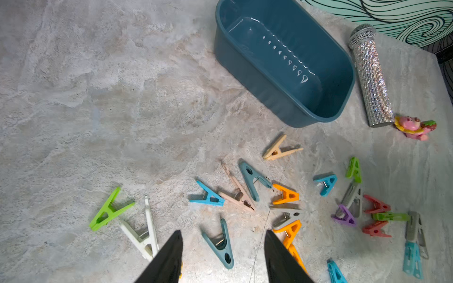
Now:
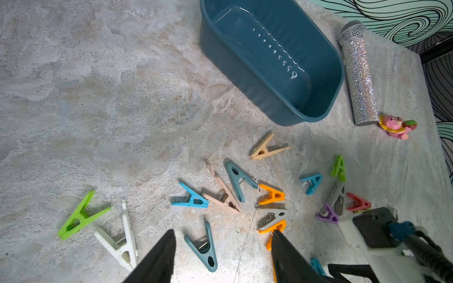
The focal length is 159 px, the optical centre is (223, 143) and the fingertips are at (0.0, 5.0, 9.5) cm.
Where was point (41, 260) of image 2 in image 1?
[75, 249]
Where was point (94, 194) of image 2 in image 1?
[120, 190]
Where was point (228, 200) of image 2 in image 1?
[243, 199]
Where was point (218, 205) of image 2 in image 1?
[234, 203]
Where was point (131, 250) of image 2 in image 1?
[153, 243]
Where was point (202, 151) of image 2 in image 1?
[217, 151]
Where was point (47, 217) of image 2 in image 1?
[80, 210]
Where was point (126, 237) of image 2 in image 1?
[148, 231]
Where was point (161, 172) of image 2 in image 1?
[180, 171]
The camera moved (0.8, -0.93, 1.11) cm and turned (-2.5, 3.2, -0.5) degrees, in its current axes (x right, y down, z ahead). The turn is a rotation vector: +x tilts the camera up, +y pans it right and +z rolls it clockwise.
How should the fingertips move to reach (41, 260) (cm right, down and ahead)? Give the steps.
Same point in image 1: (75, 249)
Lens distortion: small
With the camera's turn undone = (75, 249) rotated by (2.5, -3.2, 0.5) degrees = (61, 243)
Disparity in x = 61 − 41 = 20 px
Pixels from centre = 61 − 223 = -162 px
Depth = (focal length × move right − pixels from centre × move ahead) ÷ disparity = (159 × 0.8 − (-162) × 1.11) ÷ 20 = (127.2 − (-179.82)) ÷ 20 = 307.02 ÷ 20 = 15.4 cm
Right of the camera ≈ -17.8 cm
Down from the camera ≈ 10.7 cm
Offset = (right, down, depth) − fingertips = (-17.8, 10.7, 15.4) − (0.0, 5.0, 9.5) = (-17.8, 5.7, 5.9) cm
Would closing now pinch that exact spot? no
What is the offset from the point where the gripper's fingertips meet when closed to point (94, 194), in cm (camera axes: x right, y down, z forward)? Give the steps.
Same point in image 1: (120, 190)
Lens distortion: small
With the camera's turn undone = (120, 190) rotated by (2.5, -3.2, 0.5) degrees = (108, 183)
Disparity in x = 108 − 94 = 14 px
Pixels from centre = 108 − 223 = -115 px
Depth = (focal length × move right − pixels from centre × move ahead) ÷ disparity = (159 × 0.8 − (-115) × 1.11) ÷ 14 = (127.2 − (-127.65)) ÷ 14 = 254.85 ÷ 14 = 18.2 cm
Right of the camera ≈ -14.8 cm
Down from the camera ≈ 5.5 cm
Offset = (right, down, depth) − fingertips = (-14.8, 5.5, 18.2) − (0.0, 5.0, 9.5) = (-14.8, 0.5, 8.7) cm
Would closing now pinch that exact spot? no
